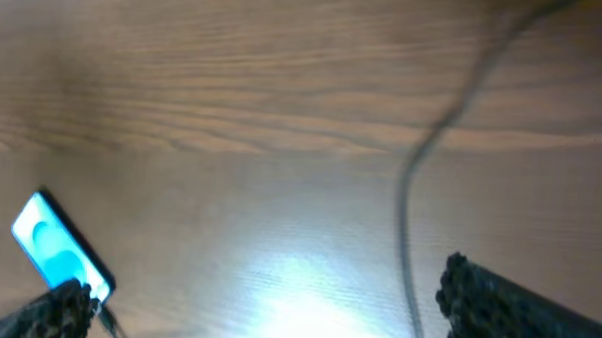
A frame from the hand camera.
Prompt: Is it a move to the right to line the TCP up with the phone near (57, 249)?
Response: no

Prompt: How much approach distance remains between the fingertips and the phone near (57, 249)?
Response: 0.261 m

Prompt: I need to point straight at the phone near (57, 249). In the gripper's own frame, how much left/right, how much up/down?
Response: left: 0.229 m, down: 0.187 m

